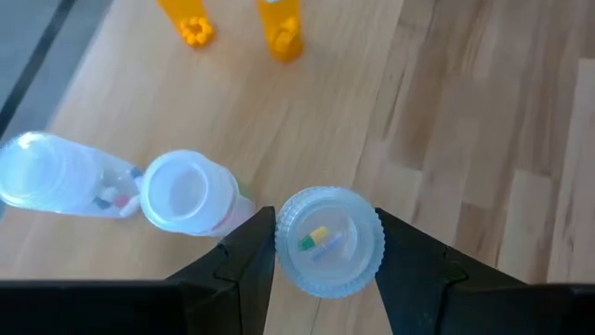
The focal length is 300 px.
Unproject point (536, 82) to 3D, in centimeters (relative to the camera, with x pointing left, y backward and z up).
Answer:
(-26.0, -32.7, 9.6)

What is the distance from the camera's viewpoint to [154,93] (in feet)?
0.64

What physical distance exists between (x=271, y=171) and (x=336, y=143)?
41mm

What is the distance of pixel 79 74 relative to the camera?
204mm

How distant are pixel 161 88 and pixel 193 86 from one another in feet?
0.07

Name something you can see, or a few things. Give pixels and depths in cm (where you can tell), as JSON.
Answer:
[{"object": "white-capped bottle", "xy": [187, 190], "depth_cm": 11.6}, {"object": "clear medicine bottle", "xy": [327, 241]}]

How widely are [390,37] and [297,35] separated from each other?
0.197ft

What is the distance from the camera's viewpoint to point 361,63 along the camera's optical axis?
187 millimetres

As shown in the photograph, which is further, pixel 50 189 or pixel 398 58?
pixel 398 58

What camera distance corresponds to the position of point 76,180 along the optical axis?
129 millimetres

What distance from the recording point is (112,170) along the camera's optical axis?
0.15m

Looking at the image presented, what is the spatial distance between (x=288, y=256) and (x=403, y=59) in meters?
0.33

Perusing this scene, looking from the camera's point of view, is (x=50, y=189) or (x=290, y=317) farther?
(x=290, y=317)

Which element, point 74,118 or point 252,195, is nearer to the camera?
point 252,195

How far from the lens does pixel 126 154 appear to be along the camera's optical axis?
186 millimetres

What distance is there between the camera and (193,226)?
11.9 centimetres

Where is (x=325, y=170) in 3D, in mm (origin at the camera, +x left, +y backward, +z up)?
(-15, -174, 0)

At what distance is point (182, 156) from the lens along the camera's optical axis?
0.12m
